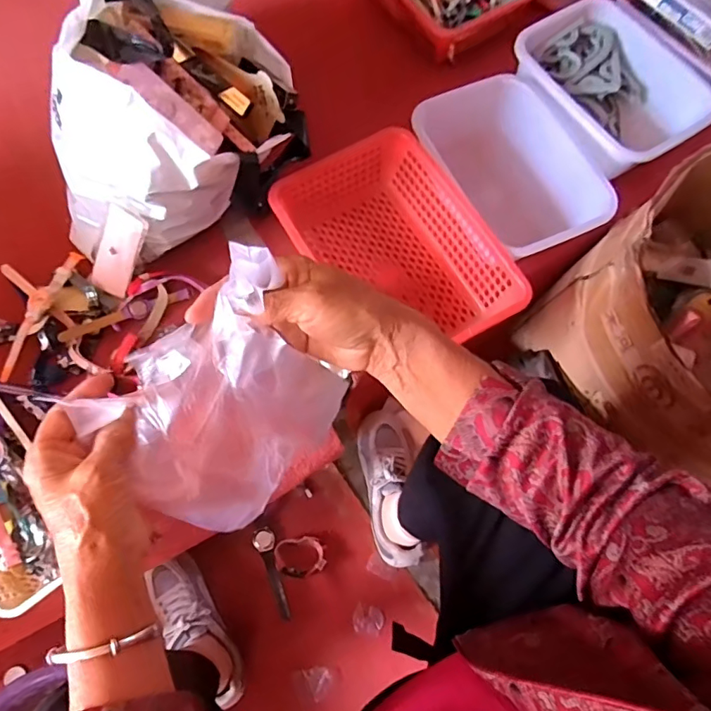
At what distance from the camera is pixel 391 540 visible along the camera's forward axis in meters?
0.699

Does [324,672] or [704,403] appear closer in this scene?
[704,403]

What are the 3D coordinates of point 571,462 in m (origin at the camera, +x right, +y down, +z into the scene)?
(0.137, 0.072, 0.323)

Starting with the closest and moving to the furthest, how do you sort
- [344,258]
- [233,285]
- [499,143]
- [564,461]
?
[233,285] < [564,461] < [344,258] < [499,143]

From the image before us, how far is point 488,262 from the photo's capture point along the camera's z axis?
28.57 inches

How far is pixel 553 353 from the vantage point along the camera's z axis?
0.799 metres

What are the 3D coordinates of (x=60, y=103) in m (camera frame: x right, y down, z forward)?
(-0.341, -0.284, 0.571)

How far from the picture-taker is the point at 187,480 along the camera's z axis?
31.7cm

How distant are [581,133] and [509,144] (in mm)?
101

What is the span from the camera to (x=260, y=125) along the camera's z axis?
2.220ft

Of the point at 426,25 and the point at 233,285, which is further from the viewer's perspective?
the point at 426,25

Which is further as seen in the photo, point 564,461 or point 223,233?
point 223,233

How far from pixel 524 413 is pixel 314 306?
0.155m

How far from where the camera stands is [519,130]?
0.849 meters

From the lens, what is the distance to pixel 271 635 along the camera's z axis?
676 mm

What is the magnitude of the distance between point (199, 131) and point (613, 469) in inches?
21.49

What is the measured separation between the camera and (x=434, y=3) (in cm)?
91.1

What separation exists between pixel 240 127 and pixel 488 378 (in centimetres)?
48.1

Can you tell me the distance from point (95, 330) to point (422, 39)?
749 mm

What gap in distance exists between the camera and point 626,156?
804 mm

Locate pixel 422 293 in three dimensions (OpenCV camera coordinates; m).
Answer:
(0.094, -0.084, 0.756)

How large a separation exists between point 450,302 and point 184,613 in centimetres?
58.1

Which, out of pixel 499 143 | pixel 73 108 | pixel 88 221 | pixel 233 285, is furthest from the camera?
pixel 499 143
